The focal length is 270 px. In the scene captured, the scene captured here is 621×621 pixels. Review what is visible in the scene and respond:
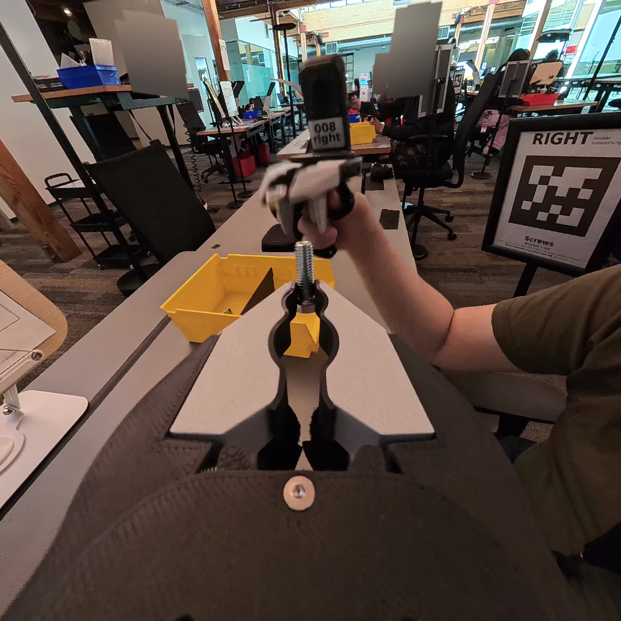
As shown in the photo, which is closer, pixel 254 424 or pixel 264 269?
pixel 254 424

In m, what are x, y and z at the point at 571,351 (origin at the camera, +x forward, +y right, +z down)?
(0.306, 0.296, 0.047)

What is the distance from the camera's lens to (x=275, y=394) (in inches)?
2.91

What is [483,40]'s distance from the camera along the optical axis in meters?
4.820

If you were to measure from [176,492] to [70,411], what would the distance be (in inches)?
22.39

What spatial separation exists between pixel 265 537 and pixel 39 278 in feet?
10.864

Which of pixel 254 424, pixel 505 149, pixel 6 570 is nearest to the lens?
pixel 254 424

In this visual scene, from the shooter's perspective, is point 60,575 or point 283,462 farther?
point 283,462

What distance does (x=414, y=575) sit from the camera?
4.1cm

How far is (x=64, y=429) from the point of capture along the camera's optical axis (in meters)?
0.423

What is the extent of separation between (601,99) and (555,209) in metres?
5.696

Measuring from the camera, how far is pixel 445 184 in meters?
2.039

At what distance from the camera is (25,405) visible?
0.464 m

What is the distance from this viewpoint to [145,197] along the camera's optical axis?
96.7 centimetres

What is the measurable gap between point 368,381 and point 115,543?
62mm

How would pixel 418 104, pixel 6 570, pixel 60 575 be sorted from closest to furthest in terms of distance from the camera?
pixel 60 575
pixel 6 570
pixel 418 104

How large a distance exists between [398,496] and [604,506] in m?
0.389

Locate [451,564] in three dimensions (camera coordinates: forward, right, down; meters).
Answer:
(0.042, 0.022, 0.040)

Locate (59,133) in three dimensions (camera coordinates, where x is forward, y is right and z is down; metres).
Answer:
(1.434, -1.373, -0.965)

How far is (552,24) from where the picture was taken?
4.373 m

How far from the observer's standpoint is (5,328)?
0.352 m

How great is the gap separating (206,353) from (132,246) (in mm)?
2846

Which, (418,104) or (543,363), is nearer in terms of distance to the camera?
(543,363)
